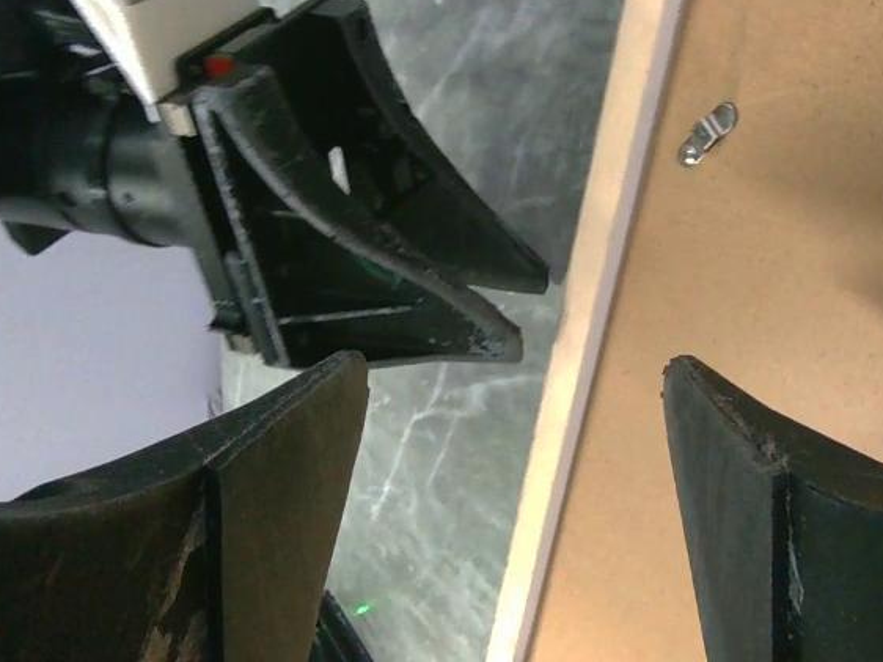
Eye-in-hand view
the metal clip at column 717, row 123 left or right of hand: right
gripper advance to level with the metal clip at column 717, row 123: 3 in
